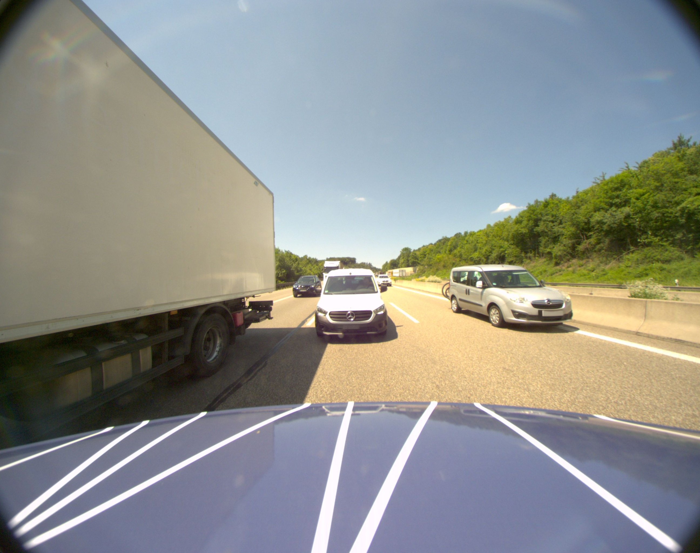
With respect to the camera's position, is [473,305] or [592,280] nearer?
[473,305]

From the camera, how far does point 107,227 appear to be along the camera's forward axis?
230cm

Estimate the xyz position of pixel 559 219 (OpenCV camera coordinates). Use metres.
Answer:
(37.60, -10.74, 44.34)

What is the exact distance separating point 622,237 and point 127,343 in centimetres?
5054

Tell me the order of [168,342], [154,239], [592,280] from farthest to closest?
[592,280] > [168,342] > [154,239]

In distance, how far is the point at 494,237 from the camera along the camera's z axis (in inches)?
2414

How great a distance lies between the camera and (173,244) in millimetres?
3109

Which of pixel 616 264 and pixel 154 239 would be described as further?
pixel 616 264

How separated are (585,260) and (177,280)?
174 feet

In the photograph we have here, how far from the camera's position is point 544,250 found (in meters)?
46.2

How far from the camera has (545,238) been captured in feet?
149

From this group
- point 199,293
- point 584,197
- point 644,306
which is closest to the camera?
point 199,293

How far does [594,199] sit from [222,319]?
165 ft

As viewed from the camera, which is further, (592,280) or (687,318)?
(592,280)

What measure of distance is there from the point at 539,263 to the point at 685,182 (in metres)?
22.4

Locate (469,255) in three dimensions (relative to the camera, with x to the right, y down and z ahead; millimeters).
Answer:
(35226, -7259, 73466)

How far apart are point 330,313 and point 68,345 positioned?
161 inches

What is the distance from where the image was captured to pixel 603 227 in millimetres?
38028

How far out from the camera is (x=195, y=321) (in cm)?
358

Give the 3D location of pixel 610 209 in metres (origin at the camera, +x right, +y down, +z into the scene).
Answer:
(36.37, -9.75, 34.56)

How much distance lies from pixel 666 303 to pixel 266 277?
10.0m

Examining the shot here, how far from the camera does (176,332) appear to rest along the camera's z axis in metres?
3.37

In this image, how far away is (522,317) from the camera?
6.78m
